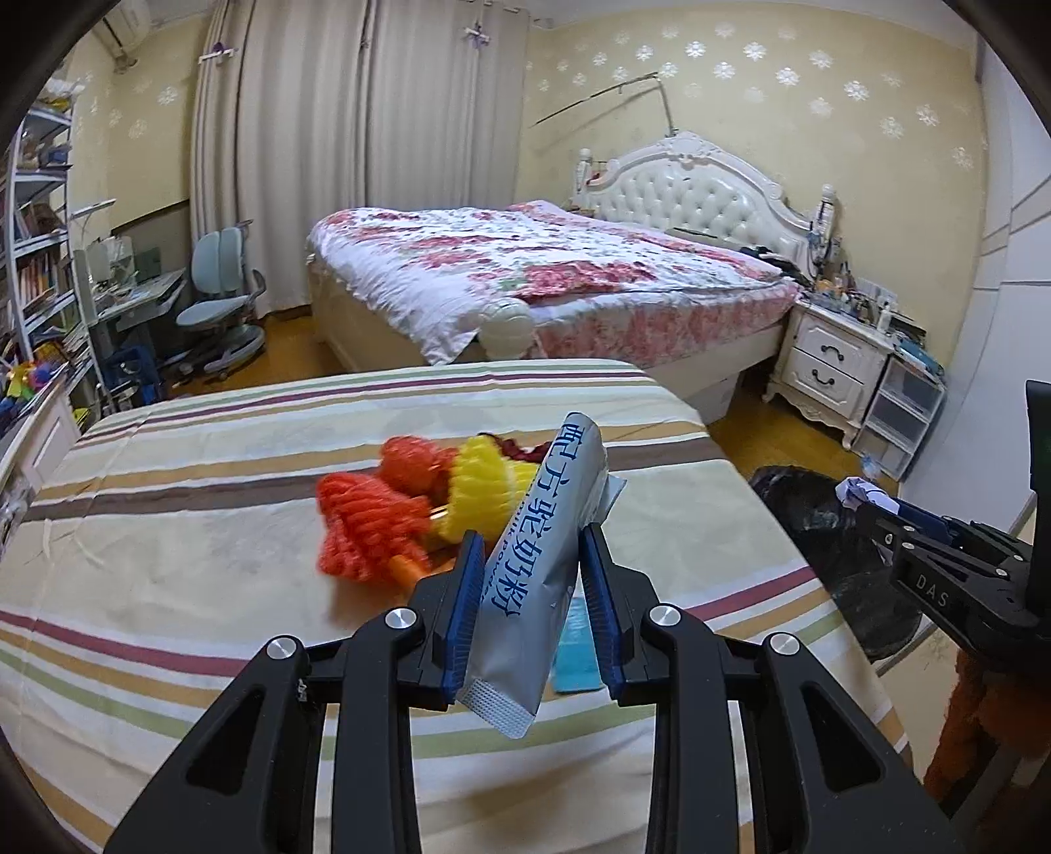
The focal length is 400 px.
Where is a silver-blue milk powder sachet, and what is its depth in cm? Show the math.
Location: (546, 565)
Edges: (489, 557), (575, 584)
Size in pixels = √((575 − 489)² + (584 − 557)²) = 90 px
True size ≈ 2.5 cm
Depth = focal length × true size / size in pixels = 400 × 2.5 / 90 = 11.1 cm
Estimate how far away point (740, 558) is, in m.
0.23
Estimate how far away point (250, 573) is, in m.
0.19
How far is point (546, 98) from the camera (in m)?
2.43
